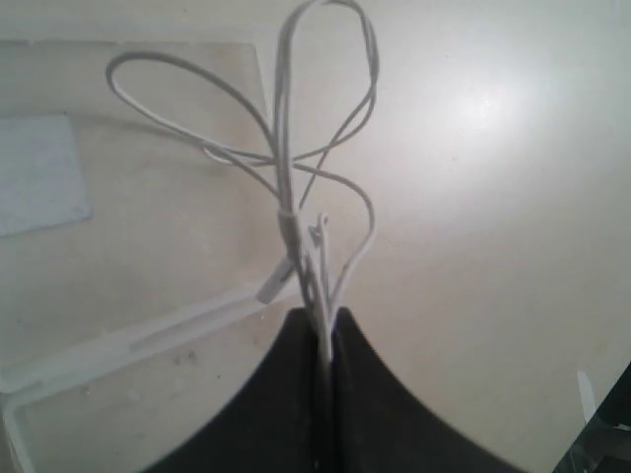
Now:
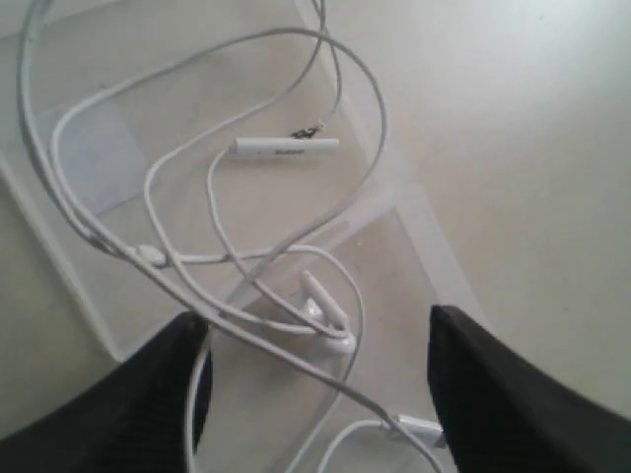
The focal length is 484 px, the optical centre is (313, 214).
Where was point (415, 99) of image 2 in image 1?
[342, 200]
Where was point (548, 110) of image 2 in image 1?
[443, 239]
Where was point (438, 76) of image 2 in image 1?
[364, 186]
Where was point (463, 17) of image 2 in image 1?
[395, 144]
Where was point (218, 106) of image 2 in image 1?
[170, 161]
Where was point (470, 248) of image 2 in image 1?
hidden
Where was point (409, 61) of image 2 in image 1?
[344, 167]
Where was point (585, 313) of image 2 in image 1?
hidden
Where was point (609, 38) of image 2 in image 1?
[500, 193]
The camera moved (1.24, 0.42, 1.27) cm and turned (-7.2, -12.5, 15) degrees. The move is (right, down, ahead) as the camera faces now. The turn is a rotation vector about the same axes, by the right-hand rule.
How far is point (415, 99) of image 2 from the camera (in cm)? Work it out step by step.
In image 1: (342, 200)
Lens distortion: small
Without the rotation = (342, 200) rotated by (7.2, 12.5, -15) degrees = (438, 116)
Disparity in x = 438 - 415 = 23 px
Pixels from centre = 438 - 313 = 125 px
Depth = (focal length * move right - pixels from centre * move ahead) / disparity = (484 * 1.24 - 125 * 1.27) / 23 = (600.16 - 158.75) / 23 = 441.41 / 23 = 19.2 cm
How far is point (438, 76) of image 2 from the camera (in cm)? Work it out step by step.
In image 1: (364, 186)
Lens distortion: small
Without the rotation = (364, 186) rotated by (7.2, 12.5, -15) degrees = (458, 94)
Disparity in x = 458 - 438 = 20 px
Pixels from centre = 458 - 313 = 145 px
Depth = (focal length * move right - pixels from centre * move ahead) / disparity = (484 * 1.24 - 145 * 1.27) / 20 = (600.16 - 184.15) / 20 = 416.01 / 20 = 20.8 cm
